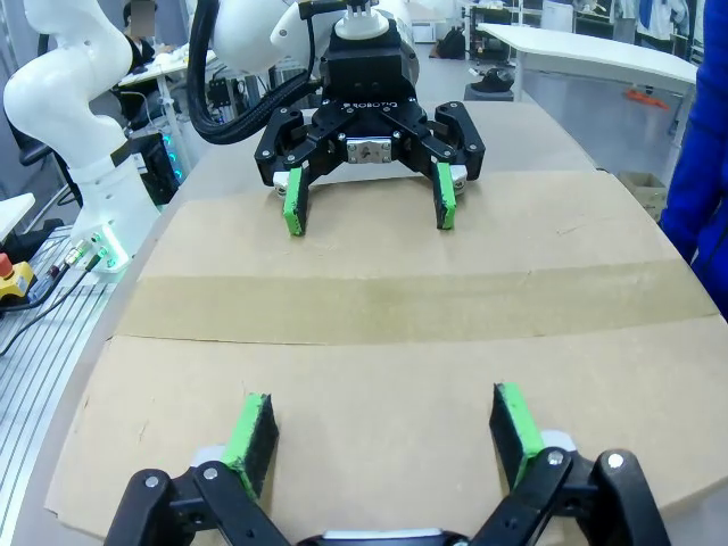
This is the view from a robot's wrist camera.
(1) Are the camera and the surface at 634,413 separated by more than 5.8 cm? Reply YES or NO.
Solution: YES
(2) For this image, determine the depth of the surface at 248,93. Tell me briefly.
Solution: Its depth is about 229.4 cm.
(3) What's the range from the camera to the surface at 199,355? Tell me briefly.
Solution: Maybe 17.0 cm.
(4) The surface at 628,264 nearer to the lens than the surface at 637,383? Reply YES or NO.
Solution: NO
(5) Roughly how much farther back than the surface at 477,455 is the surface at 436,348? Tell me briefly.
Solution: 3.6 cm farther.
